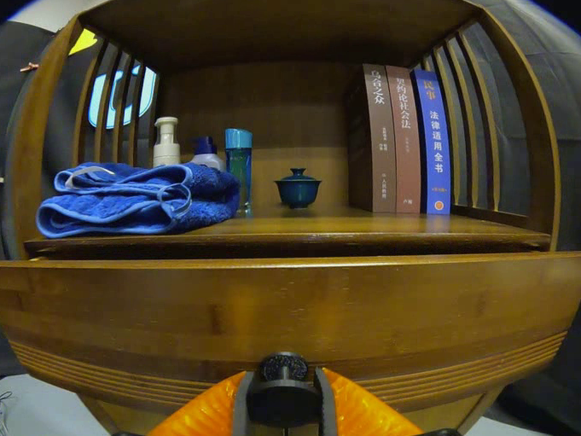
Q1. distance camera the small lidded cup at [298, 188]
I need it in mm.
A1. Its depth is about 416 mm.

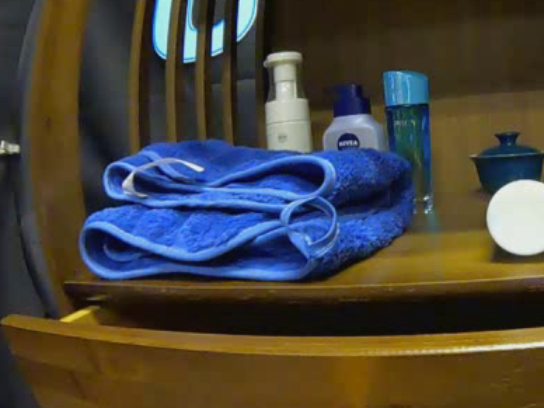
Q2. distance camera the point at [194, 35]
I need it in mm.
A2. Its depth is about 446 mm.

